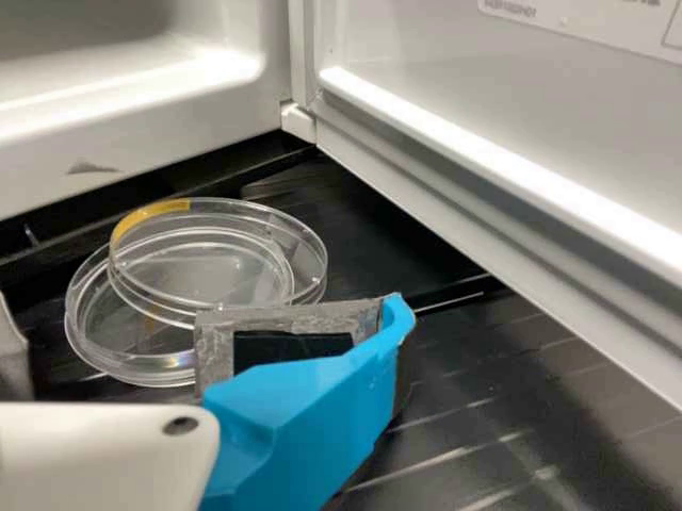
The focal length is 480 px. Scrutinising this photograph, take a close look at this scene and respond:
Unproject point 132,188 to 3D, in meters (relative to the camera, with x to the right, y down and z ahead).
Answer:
(-0.110, -0.034, 0.256)

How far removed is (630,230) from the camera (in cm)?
12.4

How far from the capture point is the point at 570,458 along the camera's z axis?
166 mm

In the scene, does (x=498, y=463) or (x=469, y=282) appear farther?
(x=469, y=282)

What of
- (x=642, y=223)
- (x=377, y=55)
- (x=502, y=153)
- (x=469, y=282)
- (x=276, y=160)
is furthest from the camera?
(x=276, y=160)

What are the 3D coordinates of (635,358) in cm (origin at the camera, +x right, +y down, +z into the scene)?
(8.7, 3.1, 14.1)

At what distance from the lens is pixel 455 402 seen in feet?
0.60

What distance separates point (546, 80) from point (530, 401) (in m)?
0.12

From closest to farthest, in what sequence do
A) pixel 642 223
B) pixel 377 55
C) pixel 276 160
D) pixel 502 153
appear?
pixel 642 223 < pixel 502 153 < pixel 377 55 < pixel 276 160

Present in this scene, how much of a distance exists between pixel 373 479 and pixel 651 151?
12.7 cm

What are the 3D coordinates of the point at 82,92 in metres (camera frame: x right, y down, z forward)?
(-0.129, -0.081, 0.242)

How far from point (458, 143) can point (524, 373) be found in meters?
0.10

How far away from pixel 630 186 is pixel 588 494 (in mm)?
100

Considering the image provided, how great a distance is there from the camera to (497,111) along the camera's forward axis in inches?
6.21

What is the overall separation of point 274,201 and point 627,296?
0.710 feet

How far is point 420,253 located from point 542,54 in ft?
0.45

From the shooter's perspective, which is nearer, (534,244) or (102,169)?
(534,244)

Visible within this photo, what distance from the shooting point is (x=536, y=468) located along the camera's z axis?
0.16 metres

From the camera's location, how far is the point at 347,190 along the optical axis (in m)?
0.32

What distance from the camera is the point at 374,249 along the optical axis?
0.866 feet

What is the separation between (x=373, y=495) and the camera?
0.16m

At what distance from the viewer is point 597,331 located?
15.0cm

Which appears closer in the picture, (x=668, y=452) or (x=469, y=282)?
(x=668, y=452)
